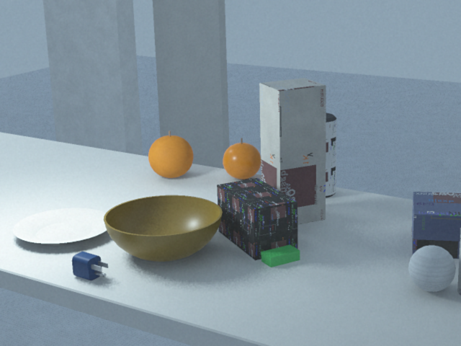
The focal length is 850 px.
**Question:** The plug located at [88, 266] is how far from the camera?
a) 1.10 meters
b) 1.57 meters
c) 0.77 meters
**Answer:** a) 1.10 meters

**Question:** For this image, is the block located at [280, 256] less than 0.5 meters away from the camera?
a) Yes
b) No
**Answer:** b) No

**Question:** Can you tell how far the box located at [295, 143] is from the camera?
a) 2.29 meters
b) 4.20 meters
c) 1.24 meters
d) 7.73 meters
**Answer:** c) 1.24 meters

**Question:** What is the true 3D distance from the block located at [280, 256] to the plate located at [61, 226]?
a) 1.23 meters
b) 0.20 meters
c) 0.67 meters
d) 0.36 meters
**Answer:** d) 0.36 meters

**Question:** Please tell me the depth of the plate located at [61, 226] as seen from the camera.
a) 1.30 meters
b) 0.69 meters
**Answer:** a) 1.30 meters

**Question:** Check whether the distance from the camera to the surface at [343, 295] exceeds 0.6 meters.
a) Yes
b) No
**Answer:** a) Yes

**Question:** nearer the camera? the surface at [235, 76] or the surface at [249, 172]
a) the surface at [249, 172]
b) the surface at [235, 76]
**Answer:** a) the surface at [249, 172]

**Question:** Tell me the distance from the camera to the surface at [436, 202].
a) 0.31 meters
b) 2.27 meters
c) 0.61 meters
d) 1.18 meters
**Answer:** d) 1.18 meters

